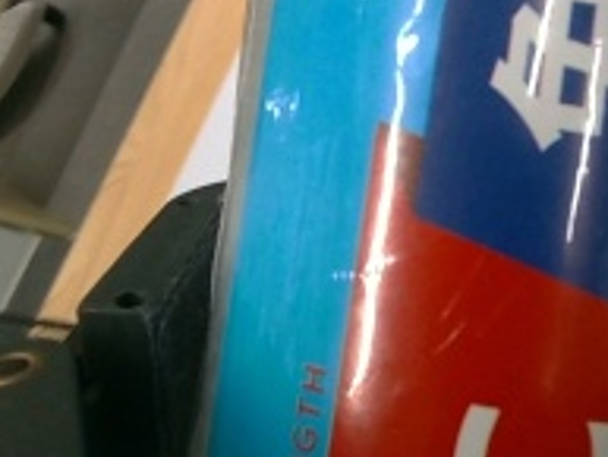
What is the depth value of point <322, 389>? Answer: Approximately 0.06 m
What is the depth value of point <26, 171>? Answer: Approximately 1.58 m
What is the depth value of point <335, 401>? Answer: Approximately 0.06 m
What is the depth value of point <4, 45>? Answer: Approximately 1.61 m
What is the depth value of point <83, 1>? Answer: Approximately 1.62 m
